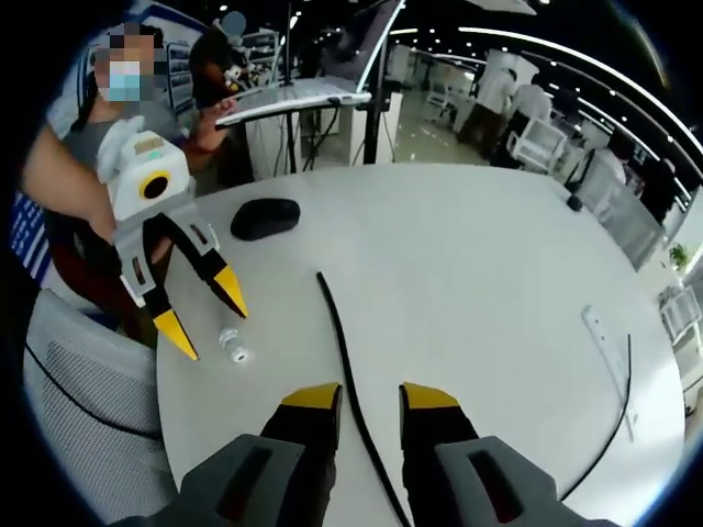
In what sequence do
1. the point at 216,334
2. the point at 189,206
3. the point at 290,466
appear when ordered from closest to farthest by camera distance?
the point at 290,466 < the point at 189,206 < the point at 216,334

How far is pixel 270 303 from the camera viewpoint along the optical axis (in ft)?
0.766

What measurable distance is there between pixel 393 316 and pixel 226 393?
7.29 inches

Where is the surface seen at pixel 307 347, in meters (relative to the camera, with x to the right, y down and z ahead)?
(-0.052, 0.070, 0.209)

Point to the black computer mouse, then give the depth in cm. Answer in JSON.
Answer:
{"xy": [265, 216], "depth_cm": 27.7}

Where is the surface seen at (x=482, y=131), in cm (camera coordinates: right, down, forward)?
(176.8, -207.7, 260.4)

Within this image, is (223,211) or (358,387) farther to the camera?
(223,211)

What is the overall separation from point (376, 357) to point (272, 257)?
17.0 cm

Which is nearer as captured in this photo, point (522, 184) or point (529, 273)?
point (529, 273)

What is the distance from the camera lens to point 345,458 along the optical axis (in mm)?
148

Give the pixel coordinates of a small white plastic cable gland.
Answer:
(232,345)

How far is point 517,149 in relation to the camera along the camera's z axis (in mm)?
1858

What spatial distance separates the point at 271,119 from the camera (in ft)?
4.120

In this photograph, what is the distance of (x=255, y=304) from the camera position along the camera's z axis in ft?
0.755

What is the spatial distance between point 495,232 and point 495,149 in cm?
283.0

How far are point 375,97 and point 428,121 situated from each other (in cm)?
430.6

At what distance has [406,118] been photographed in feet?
11.676

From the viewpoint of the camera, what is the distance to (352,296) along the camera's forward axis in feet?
0.816

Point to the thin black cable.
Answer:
(346,362)

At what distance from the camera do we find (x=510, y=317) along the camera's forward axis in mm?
247
